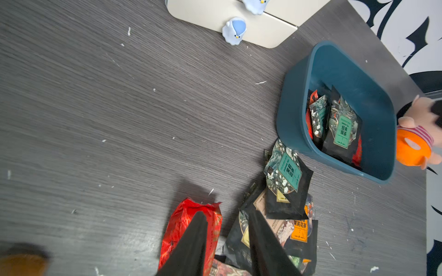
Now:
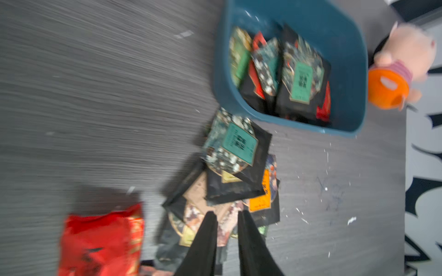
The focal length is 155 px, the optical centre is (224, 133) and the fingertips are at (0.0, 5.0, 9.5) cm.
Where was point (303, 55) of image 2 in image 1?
[344, 110]
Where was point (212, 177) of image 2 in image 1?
[269, 195]
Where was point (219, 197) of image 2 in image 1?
[274, 213]
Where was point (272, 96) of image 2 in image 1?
[319, 138]
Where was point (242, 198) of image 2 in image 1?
[290, 218]
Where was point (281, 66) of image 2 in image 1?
[329, 116]
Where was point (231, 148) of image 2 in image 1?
[284, 172]
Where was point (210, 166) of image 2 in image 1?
[268, 186]
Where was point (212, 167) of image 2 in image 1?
[270, 186]
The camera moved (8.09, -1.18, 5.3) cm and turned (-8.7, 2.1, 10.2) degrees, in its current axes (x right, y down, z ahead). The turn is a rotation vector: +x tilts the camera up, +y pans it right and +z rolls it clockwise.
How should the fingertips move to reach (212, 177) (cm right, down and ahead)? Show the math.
In image 1: (269, 195)
Lens distortion: small
Corrected for the turn = (269, 195) rotated by (8.7, -2.1, -10.2) degrees = (269, 161)
Disparity in x = 269 − 212 = 57 px
Pixels from centre = 269 − 224 = 45 px
Depth = (focal length × move right − pixels from centre × move ahead) ÷ disparity = (155 × 8.09 − 45 × 5.3) ÷ 57 = (1253.95 − 238.5) ÷ 57 = 1015.45 ÷ 57 = 17.8 cm
Right of the camera ≈ -1.4 cm
Down from the camera ≈ 4.8 cm
Offset = (right, down, depth) − fingertips = (-1.4, 4.8, 17.8) − (0.0, 5.0, 9.5) = (-1.4, -0.2, 8.3) cm
Between the fingers? no
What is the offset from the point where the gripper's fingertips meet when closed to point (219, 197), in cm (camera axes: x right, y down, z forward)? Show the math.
In image 1: (274, 213)
Lens distortion: small
Corrected for the turn = (274, 213) rotated by (8.7, -2.1, -10.2) degrees = (276, 176)
Disparity in x = 276 − 219 = 57 px
Pixels from centre = 276 − 224 = 52 px
Depth = (focal length × move right − pixels from centre × move ahead) ÷ disparity = (155 × 8.09 − 52 × 5.3) ÷ 57 = (1253.95 − 275.6) ÷ 57 = 978.35 ÷ 57 = 17.2 cm
Right of the camera ≈ -0.6 cm
Down from the camera ≈ 6.7 cm
Offset = (right, down, depth) − fingertips = (-0.6, 6.7, 17.2) − (0.0, 5.0, 9.5) = (-0.6, 1.7, 7.7) cm
Between the fingers? no
